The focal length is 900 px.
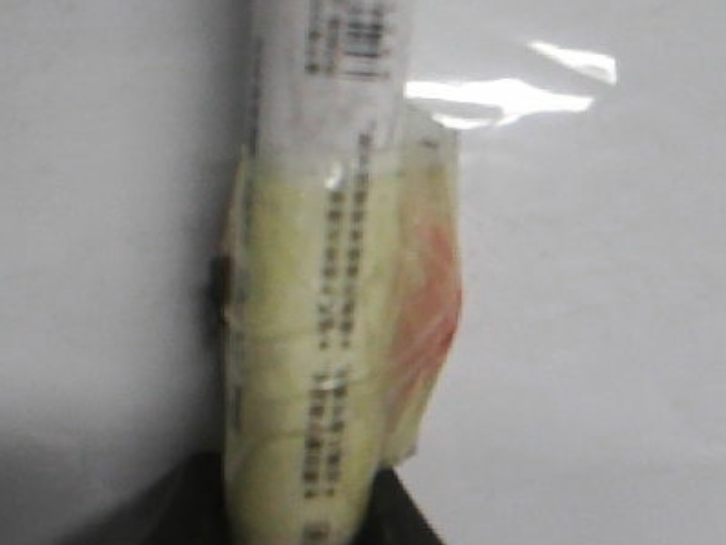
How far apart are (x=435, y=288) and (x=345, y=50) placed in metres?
0.034

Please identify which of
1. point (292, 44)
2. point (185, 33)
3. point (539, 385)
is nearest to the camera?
point (292, 44)

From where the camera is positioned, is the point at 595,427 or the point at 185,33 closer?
the point at 185,33

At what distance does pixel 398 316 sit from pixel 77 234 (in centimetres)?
4.2

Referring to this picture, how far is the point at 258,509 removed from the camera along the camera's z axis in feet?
0.314

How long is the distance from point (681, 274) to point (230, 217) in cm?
6.4

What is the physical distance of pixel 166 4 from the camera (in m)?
0.104

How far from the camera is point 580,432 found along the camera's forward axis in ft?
0.422

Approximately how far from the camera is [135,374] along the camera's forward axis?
0.382 ft

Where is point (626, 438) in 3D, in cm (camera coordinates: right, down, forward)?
(3.7, 2.3, 13.0)

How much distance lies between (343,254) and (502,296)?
0.038 meters

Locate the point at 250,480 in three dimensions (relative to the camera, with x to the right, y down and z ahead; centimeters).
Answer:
(-1.2, 2.2, 9.5)

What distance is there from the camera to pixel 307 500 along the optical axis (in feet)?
0.313

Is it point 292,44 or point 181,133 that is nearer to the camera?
point 292,44

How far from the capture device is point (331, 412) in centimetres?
9.4

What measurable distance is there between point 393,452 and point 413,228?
2.8 centimetres

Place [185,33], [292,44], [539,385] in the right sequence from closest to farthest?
[292,44]
[185,33]
[539,385]

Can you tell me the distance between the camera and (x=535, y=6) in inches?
4.36

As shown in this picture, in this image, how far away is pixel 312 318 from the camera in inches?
3.54

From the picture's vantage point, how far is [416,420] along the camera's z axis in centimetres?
11.3

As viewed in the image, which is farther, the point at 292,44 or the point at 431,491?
the point at 431,491

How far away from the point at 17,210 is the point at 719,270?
0.091 meters

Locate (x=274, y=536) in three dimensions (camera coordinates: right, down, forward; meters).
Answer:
(-0.009, 0.028, 0.096)
